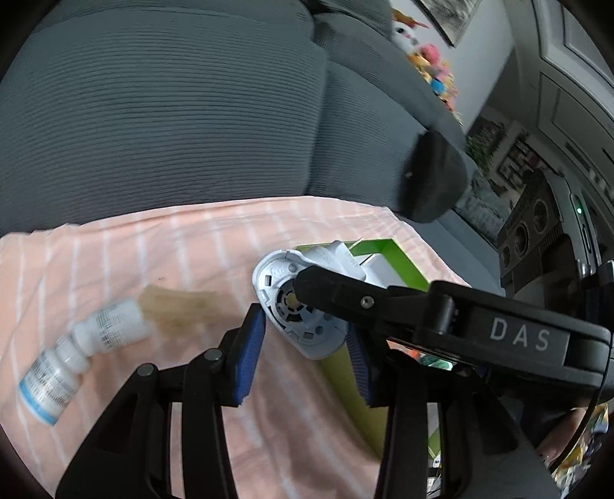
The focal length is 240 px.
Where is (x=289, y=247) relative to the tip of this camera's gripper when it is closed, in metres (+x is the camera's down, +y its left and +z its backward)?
(-0.041, 0.025, -0.200)

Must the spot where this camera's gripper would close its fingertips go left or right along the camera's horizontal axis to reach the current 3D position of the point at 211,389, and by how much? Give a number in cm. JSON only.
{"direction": "left", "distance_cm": 2.9}

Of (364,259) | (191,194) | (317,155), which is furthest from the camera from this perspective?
(317,155)

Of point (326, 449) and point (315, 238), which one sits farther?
point (315, 238)

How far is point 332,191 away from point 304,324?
42.7cm

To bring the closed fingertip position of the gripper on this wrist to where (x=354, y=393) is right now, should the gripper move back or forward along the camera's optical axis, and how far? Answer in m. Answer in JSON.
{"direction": "forward", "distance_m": 0.058}

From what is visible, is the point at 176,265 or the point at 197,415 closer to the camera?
the point at 197,415

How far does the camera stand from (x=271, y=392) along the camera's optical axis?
0.19 m

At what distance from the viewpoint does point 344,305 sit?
0.249 feet

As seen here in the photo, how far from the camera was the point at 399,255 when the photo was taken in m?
0.34

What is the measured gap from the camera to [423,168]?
55.3 centimetres

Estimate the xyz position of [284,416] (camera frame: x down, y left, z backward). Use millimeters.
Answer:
(147, 20, -173)

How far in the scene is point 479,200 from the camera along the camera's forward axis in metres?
1.00

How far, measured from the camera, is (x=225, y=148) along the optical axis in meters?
0.27

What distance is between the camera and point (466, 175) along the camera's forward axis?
2.218ft

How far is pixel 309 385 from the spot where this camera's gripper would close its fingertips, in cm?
12.0

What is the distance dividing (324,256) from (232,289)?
161 mm

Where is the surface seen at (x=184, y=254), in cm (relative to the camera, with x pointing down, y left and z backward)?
(0.3, 14.3, -24.8)

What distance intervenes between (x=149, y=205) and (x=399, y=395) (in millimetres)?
315

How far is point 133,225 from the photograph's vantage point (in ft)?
0.79

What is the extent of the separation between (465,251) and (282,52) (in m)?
0.82

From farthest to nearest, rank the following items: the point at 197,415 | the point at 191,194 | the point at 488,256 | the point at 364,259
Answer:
the point at 488,256
the point at 364,259
the point at 191,194
the point at 197,415

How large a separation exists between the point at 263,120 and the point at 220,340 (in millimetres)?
281

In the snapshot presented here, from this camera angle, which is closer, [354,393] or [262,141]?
[354,393]

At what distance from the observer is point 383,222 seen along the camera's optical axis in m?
0.50

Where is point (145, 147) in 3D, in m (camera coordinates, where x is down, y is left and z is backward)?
(-0.119, 0.185, -0.203)

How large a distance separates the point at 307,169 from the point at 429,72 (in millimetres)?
875
